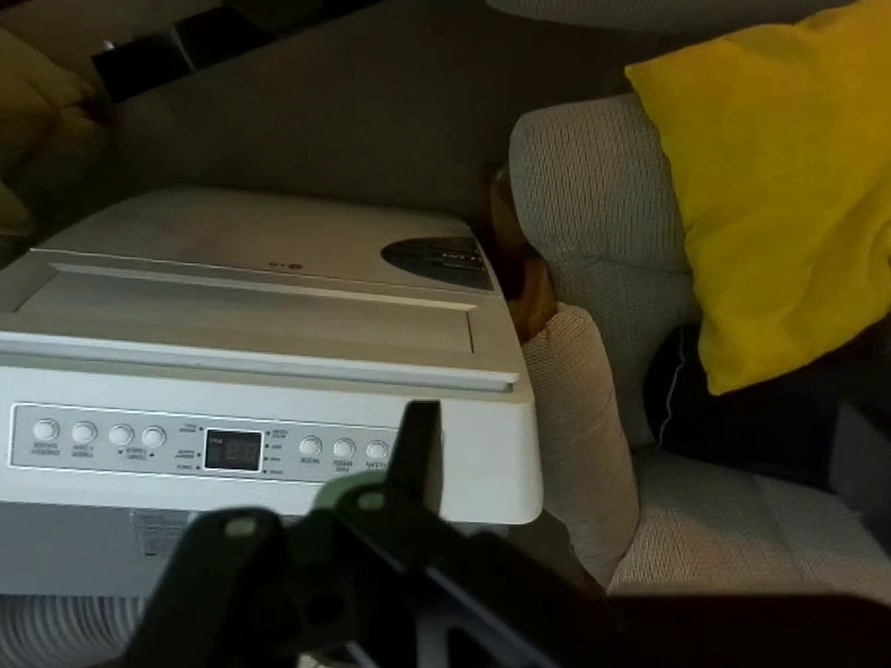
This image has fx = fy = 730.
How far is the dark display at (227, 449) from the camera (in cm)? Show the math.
Physical size ≈ 4.0 cm
Edges: (206, 448), (260, 451)
Size in the image = √((260 − 206)² + (451 − 448)²) = 54 px
Depth = focal length × physical size ÷ size in the image = 730 × 4.0 ÷ 54 = 54.1 cm
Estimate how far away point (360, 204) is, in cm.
123.2
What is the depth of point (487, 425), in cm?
59.3
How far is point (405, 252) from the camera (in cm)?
84.0
